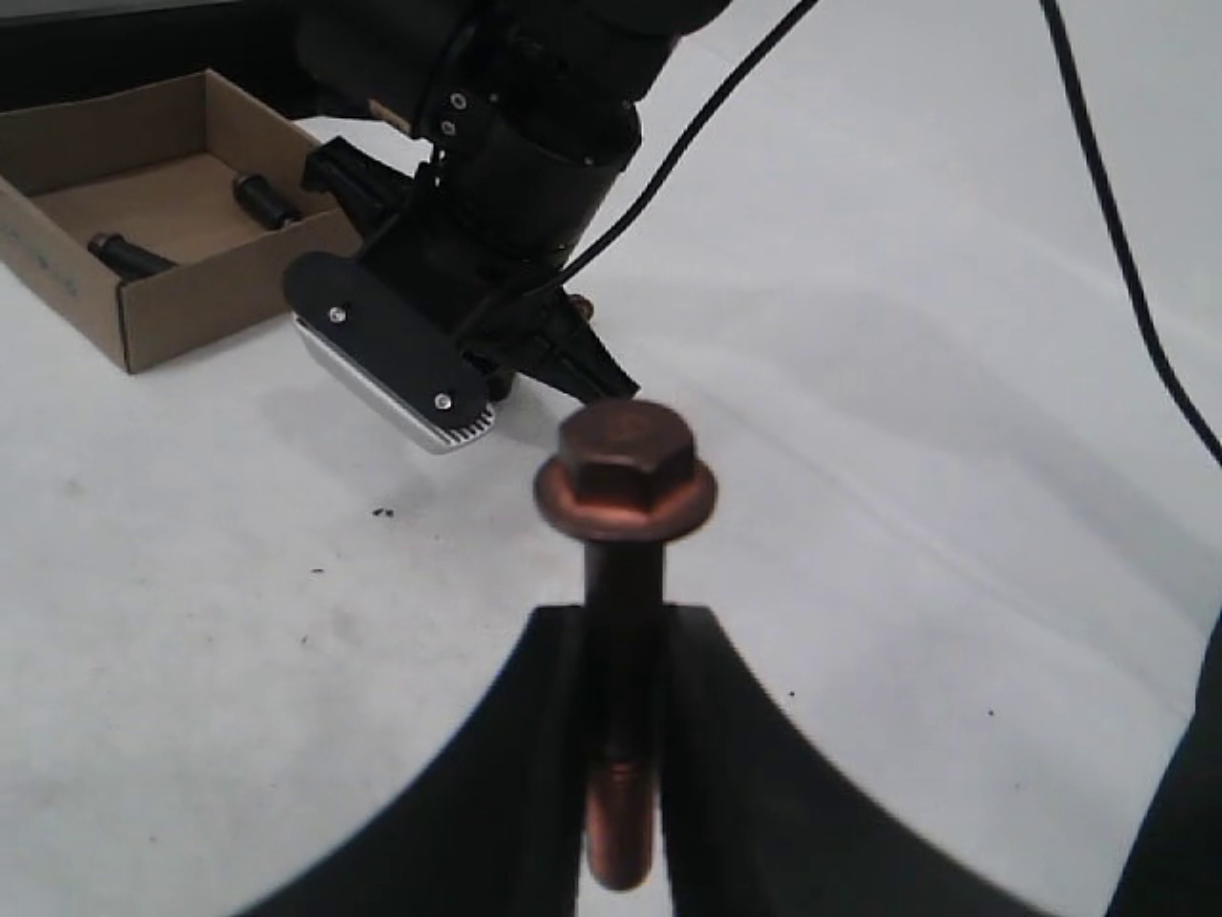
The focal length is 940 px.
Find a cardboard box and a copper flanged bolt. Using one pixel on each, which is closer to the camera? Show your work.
Cardboard box: at (138, 163), depth ≈ 52.6 cm
Copper flanged bolt: at (625, 486), depth ≈ 9.8 cm
Compare the depths: 9.8 < 52.6
Answer: copper flanged bolt
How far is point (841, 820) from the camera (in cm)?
7.2
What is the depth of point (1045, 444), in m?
0.536
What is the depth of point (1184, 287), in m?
0.666
